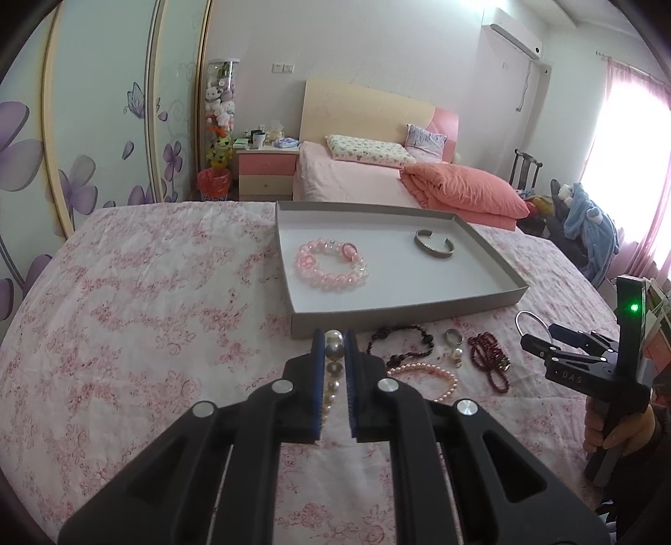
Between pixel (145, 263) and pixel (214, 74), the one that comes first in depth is pixel (145, 263).
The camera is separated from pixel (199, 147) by 1.78 m.
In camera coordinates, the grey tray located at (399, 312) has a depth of 0.23 m.
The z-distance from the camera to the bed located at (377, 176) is 1.54 m.
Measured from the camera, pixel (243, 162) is 1.70 m away.
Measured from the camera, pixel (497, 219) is 1.25 m away.
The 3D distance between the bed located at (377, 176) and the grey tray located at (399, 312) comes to 1.48 m.
